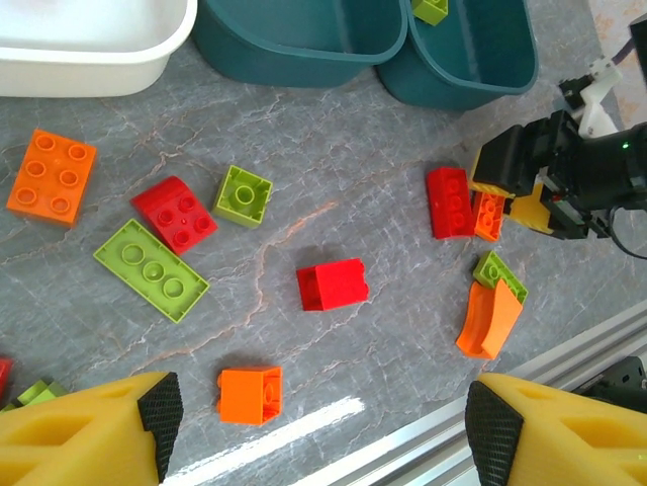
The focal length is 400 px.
Prompt: Which is the closer of the two, the red lego located at [329, 286] or the orange lego located at [53, 177]?
Response: The orange lego.

Prompt: Ignore everything else; how wide is the green brick located at [133, 253] in inches?
Response: 1.2 inches.

Prompt: How far back from the lens is the green brick located at [133, 253] in inches?
Response: 9.6 inches.

Prompt: Quick question, how long is the orange lego located at [53, 177] in inches?
Response: 1.9 inches.

